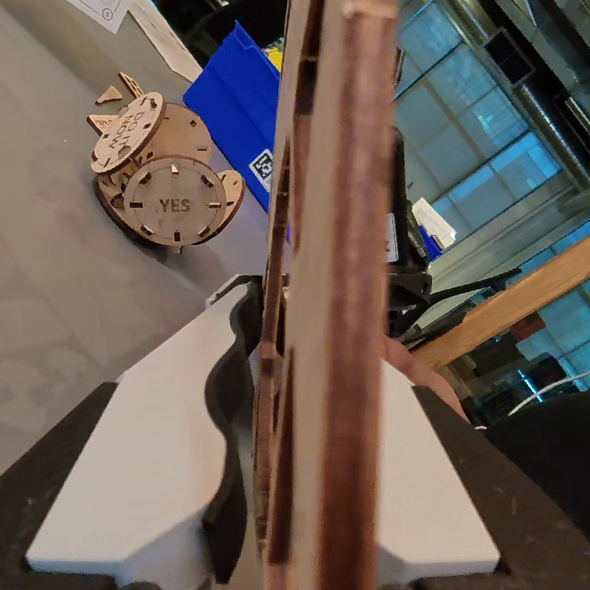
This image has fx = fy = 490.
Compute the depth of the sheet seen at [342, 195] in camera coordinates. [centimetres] about 4.5 centimetres
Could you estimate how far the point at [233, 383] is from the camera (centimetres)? about 9.8 centimetres
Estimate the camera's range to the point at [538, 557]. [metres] about 0.063 metres
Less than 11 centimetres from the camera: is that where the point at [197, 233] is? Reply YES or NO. NO
